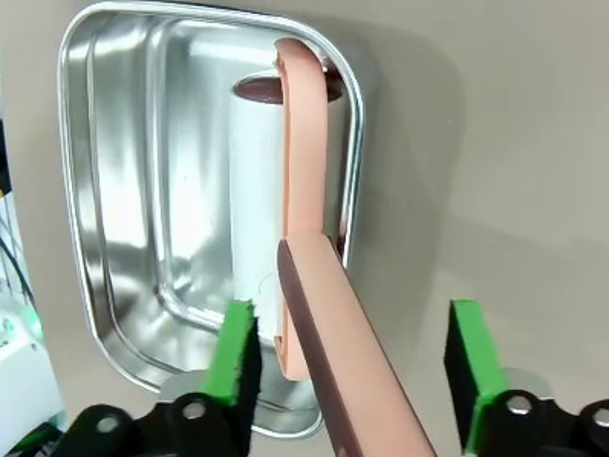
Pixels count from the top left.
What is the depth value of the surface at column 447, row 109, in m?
0.209 m
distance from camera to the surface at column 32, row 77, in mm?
285 mm
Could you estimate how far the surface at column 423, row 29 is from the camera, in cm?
19.9 cm
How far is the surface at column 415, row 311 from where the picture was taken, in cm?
25.4 cm
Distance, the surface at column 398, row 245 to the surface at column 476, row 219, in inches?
1.5 in
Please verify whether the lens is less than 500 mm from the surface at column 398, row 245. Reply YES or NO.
YES
